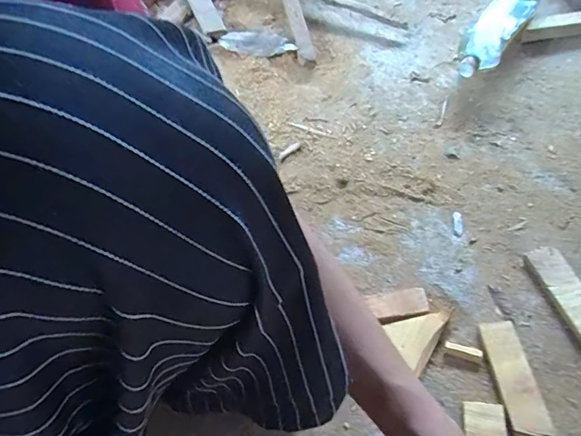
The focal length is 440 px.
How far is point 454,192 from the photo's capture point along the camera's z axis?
0.65 m

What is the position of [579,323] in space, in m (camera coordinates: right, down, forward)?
(0.345, 0.126, 0.502)

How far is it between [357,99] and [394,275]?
373 mm

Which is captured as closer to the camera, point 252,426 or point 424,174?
point 252,426

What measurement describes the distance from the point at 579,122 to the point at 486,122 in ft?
0.52

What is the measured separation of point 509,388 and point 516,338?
6.2 centimetres

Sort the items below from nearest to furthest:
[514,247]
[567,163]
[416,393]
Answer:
1. [416,393]
2. [514,247]
3. [567,163]

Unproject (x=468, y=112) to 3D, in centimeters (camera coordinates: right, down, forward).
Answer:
(30.9, -18.3, 74.1)

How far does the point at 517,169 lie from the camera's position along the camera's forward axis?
659 mm

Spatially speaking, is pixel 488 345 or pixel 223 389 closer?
pixel 223 389

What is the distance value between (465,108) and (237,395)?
650mm

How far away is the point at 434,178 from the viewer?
26.17 inches

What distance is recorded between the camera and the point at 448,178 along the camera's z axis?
664 mm

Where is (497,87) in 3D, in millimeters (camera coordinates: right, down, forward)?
(375, -236, 768)

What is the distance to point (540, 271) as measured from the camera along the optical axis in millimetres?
550

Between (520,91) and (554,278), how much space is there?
0.39 m

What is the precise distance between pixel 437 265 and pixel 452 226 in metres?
0.07

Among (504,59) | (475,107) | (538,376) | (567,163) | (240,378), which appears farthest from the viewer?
(504,59)

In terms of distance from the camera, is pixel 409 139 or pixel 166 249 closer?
pixel 166 249

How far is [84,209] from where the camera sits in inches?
5.72

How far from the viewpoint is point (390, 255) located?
59.6 cm

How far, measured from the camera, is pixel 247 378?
263mm

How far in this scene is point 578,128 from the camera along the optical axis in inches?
27.50
